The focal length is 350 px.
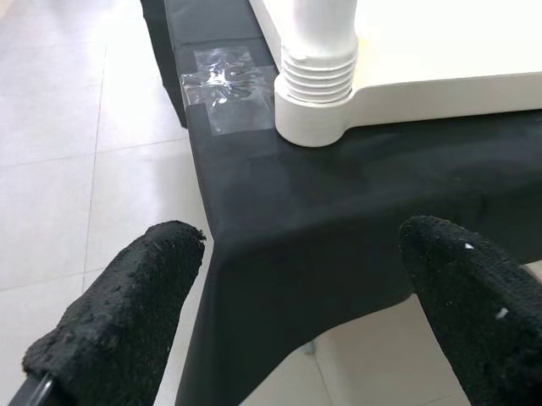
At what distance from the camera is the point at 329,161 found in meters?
0.243

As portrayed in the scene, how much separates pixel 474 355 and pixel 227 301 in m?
0.164

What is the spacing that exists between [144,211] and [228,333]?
0.855m

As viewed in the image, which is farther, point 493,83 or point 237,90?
point 237,90

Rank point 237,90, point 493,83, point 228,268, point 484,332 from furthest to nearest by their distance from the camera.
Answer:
point 237,90
point 493,83
point 228,268
point 484,332

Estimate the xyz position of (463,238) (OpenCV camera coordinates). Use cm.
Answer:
(4.4, 0.8, 7.7)

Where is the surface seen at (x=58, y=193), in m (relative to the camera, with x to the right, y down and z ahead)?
(-0.652, -0.028, 1.040)

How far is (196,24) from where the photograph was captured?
0.396 m

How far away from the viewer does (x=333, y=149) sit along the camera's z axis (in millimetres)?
252

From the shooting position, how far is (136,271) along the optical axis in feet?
0.227

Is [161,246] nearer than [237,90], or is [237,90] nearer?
[161,246]

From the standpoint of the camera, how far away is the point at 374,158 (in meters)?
0.247

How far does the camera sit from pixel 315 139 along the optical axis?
24.6 cm

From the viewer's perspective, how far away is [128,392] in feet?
0.206

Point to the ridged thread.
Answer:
[318, 74]

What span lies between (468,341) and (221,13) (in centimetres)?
44.5

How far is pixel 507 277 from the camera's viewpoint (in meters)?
0.064

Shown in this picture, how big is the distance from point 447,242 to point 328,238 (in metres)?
0.140
